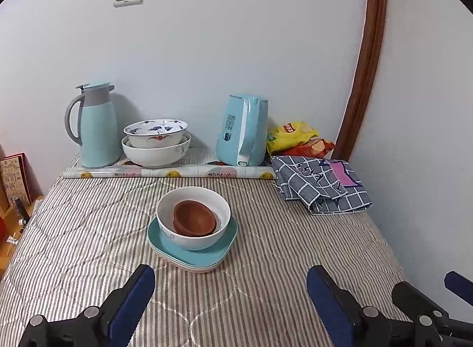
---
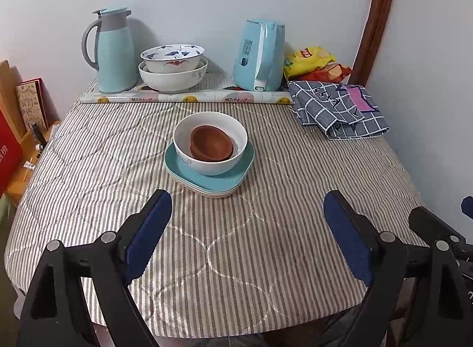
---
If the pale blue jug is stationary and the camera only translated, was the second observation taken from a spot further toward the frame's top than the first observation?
no
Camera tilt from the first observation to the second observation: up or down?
down
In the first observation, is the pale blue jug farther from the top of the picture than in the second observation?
yes
